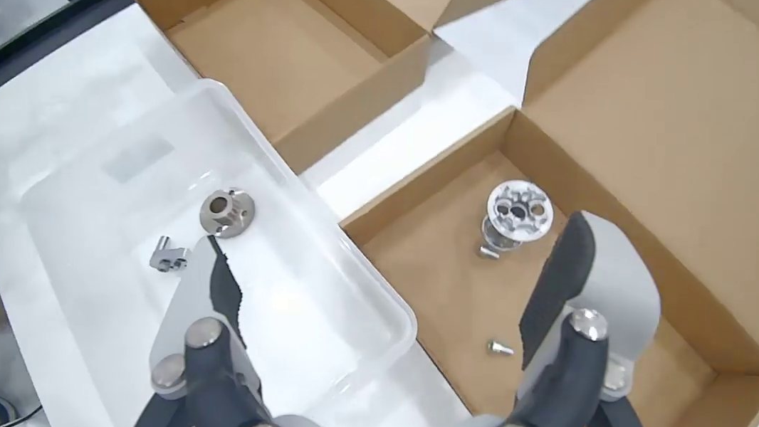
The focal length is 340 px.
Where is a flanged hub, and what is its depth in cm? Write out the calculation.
Pixel: (225, 212)
Edges: (209, 195), (244, 230)
Apparent span = √((244 − 209)² + (230 − 195)²) = 49 px
Real span ≈ 4.9 cm
Depth = focal length × real span / apparent span = 340 × 4.9 / 49 = 34.0 cm
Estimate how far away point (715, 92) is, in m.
0.27
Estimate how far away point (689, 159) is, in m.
0.27
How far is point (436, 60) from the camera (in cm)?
44.2
